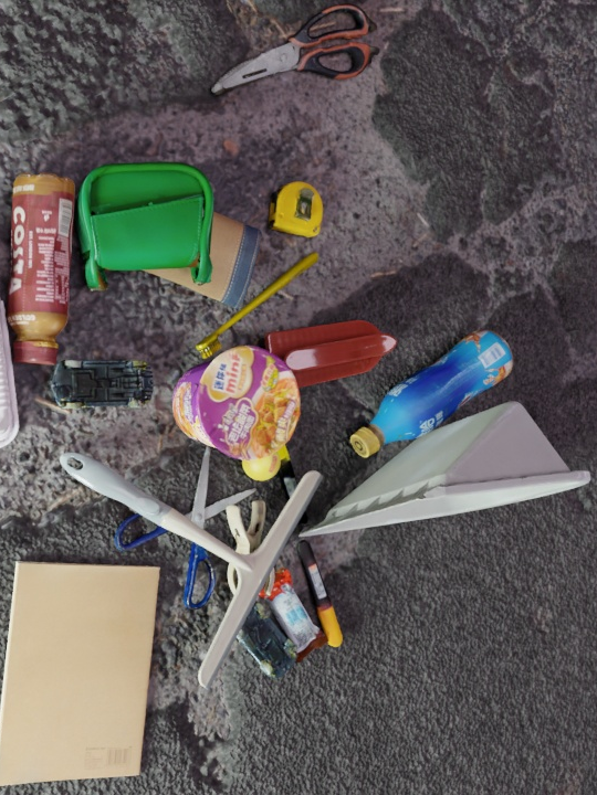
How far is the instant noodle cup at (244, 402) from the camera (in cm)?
101.4
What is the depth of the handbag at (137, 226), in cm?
97.4
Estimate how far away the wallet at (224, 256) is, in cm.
103.8
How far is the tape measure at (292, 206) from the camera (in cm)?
108.9
